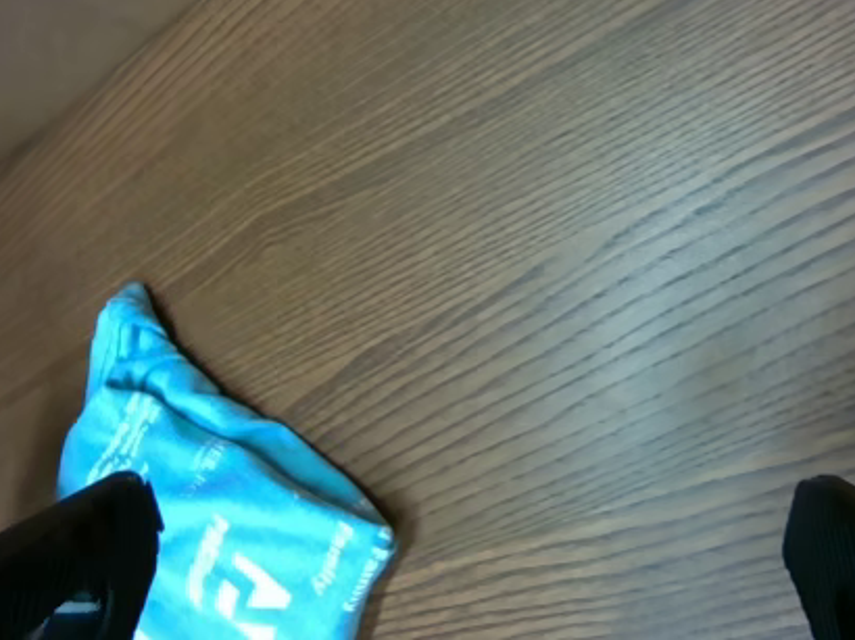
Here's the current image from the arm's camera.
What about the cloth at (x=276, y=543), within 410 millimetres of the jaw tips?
Yes

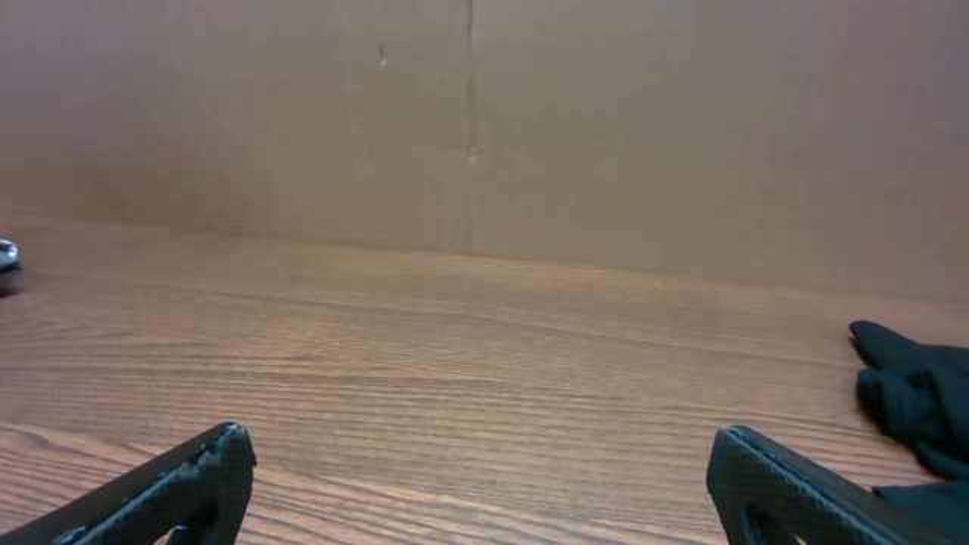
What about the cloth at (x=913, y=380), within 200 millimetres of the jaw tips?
No

